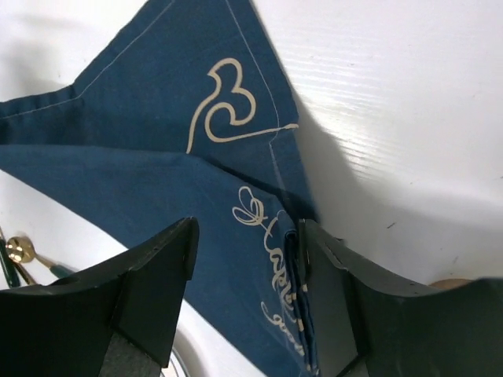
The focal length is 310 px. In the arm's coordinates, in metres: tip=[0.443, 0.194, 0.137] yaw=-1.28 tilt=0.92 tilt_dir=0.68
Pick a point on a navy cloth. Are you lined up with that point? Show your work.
Navy cloth: pixel (174, 129)
Where the gripper would land if lowered straight down: (314, 205)
Gap right in the image ≈ -0.145 m
Gap up in the image ≈ 0.070 m
Image right, in the arm's axes = (cos(yaw), sin(yaw)) = (cos(-1.28), sin(-1.28)) = (0.287, -0.958)
Image up, in the arm's axes = (-sin(yaw), cos(yaw)) = (0.958, 0.287)
Move = gap right · image right + gap up · image up = -0.145 · (0.287, -0.958) + 0.070 · (0.958, 0.287) = (0.025, 0.159) m
Goal = tip + move = (0.443, 0.194) + (0.025, 0.159) = (0.468, 0.353) m
Length of the move = √(0.025² + 0.159²) = 0.161 m
Lined up (within 0.02 m)? 0.161 ≥ 0.02, so no
